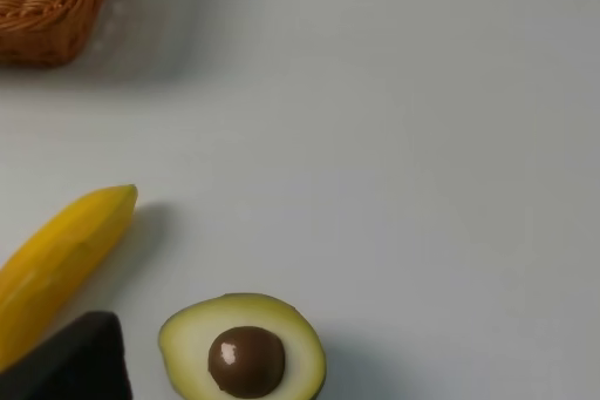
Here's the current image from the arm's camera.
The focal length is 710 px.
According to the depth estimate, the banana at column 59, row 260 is 382 mm from the camera.
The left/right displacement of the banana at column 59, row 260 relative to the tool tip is 164 mm to the left.
